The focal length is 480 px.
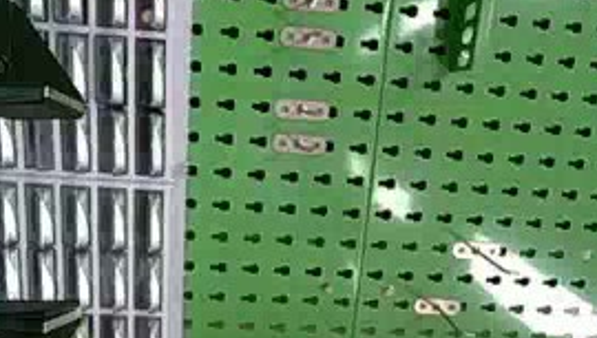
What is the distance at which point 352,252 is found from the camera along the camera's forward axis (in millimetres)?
828

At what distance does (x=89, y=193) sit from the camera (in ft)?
1.964

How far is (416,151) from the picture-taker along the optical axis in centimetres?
82.7

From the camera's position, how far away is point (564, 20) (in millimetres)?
797

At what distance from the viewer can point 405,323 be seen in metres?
0.859

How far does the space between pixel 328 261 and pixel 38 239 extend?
1.493 ft

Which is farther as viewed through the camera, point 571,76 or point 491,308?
point 491,308

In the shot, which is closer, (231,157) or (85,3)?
(85,3)

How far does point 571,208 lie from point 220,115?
24.91 inches

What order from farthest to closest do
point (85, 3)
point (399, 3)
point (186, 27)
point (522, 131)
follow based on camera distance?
point (522, 131)
point (399, 3)
point (186, 27)
point (85, 3)

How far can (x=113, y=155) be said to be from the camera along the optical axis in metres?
0.603

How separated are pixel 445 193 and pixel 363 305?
0.245 metres

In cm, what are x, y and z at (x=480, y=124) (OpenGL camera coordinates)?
(30.2, 7.2, -81.0)

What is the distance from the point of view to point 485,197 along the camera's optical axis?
2.732ft

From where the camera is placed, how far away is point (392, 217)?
0.823 meters

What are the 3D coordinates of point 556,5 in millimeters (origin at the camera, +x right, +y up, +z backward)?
(409, 259, -792)

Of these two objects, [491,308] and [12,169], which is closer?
[12,169]

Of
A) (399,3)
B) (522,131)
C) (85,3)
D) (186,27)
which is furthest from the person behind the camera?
(522,131)

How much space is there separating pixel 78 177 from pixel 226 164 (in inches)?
9.80

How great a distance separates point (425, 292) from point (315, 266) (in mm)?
210

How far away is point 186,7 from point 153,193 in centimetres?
27.2

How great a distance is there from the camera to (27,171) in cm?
58.5

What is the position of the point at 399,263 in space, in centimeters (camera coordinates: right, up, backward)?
(17.7, -16.9, -83.9)
